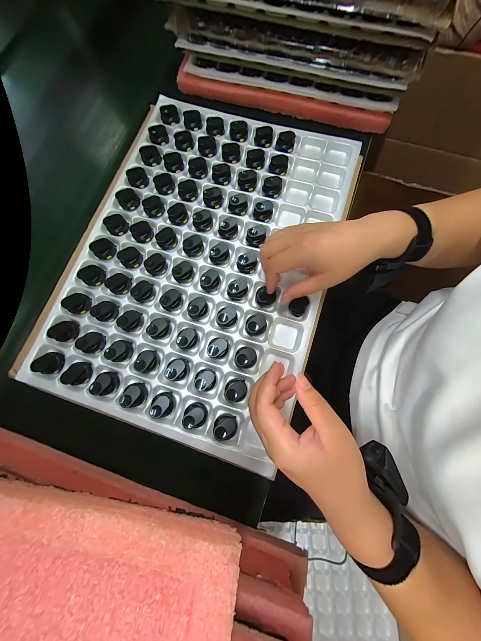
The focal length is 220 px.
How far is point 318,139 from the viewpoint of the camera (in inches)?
14.21

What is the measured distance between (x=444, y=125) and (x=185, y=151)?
2.507 feet

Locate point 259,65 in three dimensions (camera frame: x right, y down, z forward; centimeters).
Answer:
(2.9, -39.5, 33.7)

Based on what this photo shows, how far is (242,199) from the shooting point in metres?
0.333

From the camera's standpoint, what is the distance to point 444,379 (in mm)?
198

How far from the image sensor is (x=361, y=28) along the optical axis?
0.884 feet

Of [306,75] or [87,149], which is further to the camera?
[87,149]

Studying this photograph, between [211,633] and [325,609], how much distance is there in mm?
747

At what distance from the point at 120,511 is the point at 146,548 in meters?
0.023

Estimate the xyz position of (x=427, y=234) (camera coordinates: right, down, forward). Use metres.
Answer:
(0.210, -0.096, 0.243)

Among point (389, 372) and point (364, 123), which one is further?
point (364, 123)

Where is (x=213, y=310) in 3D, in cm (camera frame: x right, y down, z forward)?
(-3.8, -1.4, 31.0)

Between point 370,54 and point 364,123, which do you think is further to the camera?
point 364,123

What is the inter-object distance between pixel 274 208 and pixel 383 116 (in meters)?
0.229

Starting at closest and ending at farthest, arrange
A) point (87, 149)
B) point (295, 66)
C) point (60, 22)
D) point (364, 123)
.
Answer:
point (295, 66), point (364, 123), point (60, 22), point (87, 149)

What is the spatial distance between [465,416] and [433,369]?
0.046 metres

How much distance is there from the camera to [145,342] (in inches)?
11.79

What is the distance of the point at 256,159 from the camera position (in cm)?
35.0

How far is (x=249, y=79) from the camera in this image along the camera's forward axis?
14.06 inches

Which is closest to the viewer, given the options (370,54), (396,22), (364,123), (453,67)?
(396,22)

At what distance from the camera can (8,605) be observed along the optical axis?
0.384 ft

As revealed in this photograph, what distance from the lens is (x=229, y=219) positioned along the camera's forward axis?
1.067ft

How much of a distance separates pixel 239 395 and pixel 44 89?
116.9 cm
